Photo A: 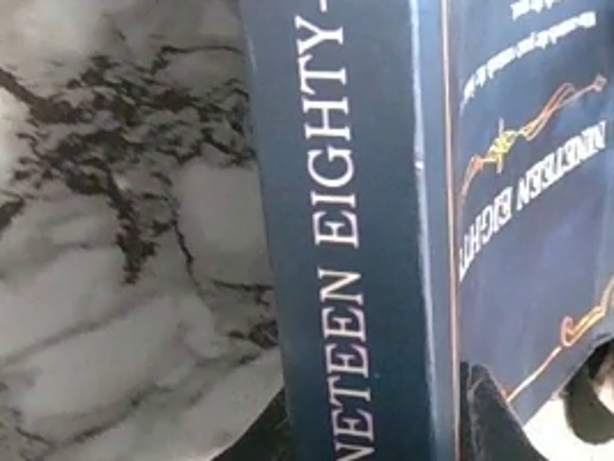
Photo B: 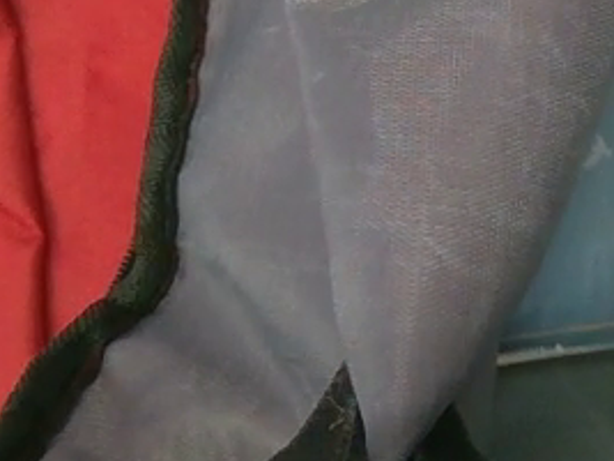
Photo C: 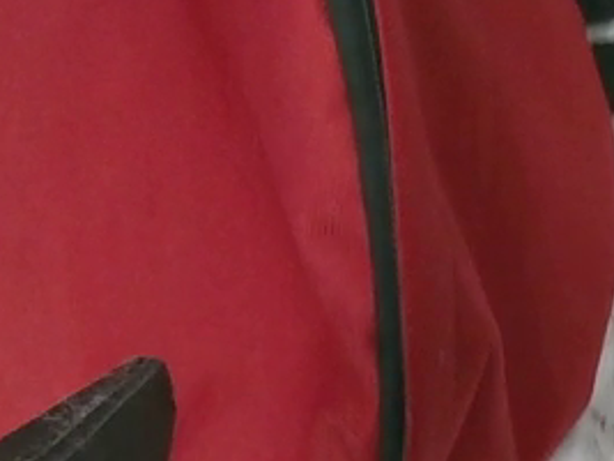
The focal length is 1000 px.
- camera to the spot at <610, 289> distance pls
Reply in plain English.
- Maybe 24.7 cm.
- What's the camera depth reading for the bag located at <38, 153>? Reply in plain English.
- 28.6 cm, roughly.
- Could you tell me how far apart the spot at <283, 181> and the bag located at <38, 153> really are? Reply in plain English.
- It comes to 12.0 cm.
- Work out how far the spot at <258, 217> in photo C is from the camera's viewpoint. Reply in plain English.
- Estimated at 24.4 cm.
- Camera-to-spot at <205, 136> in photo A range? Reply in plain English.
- That's 14.9 cm.
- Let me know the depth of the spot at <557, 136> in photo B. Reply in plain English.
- 11.3 cm.
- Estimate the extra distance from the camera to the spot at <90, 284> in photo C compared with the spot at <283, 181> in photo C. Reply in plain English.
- Something like 7.6 cm.
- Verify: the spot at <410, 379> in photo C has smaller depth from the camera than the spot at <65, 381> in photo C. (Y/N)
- Y.
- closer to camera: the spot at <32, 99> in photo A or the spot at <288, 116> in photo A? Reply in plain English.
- Closer: the spot at <288, 116> in photo A
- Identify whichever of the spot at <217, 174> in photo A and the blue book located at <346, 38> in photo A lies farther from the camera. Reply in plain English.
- The spot at <217, 174> in photo A is further.
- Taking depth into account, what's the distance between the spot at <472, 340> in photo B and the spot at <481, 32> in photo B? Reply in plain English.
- Just about 3.8 cm.
